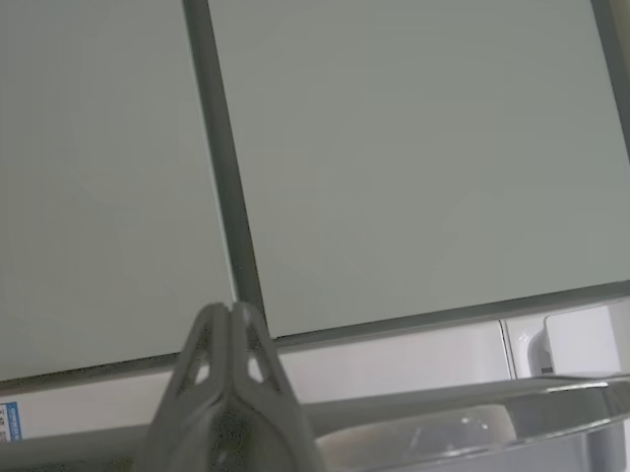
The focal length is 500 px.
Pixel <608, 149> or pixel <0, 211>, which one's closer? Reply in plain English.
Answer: Pixel <608, 149>.
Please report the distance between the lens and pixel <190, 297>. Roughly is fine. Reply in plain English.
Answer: 553mm, roughly.
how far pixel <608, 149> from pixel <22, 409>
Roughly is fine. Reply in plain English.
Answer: Roughly 711mm.
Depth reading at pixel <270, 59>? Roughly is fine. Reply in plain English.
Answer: Somewhere near 560mm.
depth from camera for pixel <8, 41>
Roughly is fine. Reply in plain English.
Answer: About 622mm from the camera.
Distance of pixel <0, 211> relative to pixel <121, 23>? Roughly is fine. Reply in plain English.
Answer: That's roughly 287mm.
